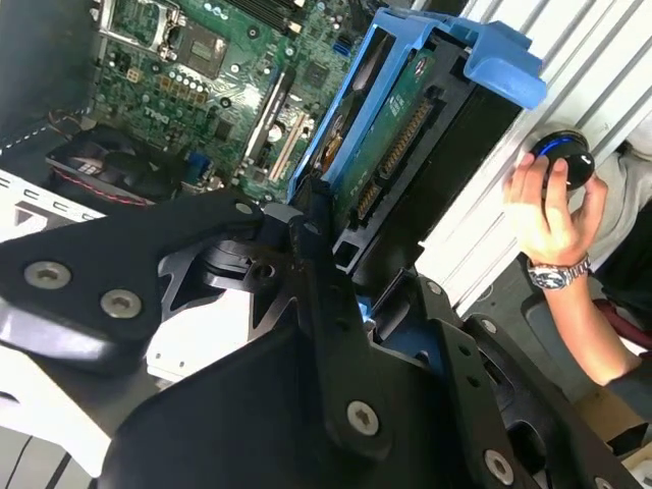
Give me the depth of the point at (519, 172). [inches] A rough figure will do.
17
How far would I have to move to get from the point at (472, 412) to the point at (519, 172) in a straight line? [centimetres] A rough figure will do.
43
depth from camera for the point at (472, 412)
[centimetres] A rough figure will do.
8
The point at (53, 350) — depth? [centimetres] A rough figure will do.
6
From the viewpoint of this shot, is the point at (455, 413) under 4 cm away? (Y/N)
N
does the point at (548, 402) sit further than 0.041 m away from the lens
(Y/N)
Y
